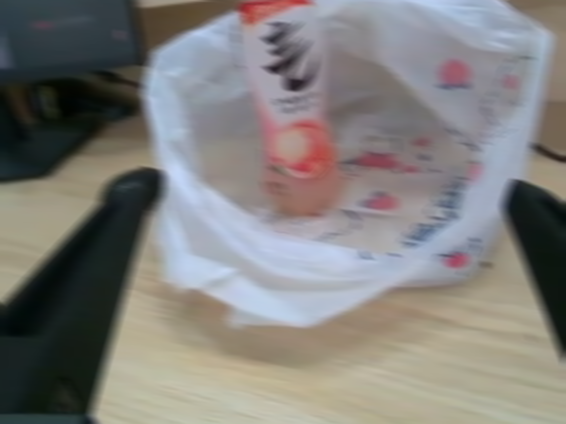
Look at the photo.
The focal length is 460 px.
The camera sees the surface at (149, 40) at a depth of 66.8 cm.
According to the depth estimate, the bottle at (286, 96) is 34.0 cm from the camera.
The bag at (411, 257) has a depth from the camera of 27.7 cm.
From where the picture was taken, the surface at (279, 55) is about 32.2 cm away.
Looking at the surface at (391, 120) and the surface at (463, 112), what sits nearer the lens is the surface at (463, 112).
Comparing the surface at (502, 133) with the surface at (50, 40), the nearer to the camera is the surface at (502, 133).
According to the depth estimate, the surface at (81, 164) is 57.8 cm from the camera.
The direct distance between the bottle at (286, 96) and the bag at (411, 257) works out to 15.0 cm.
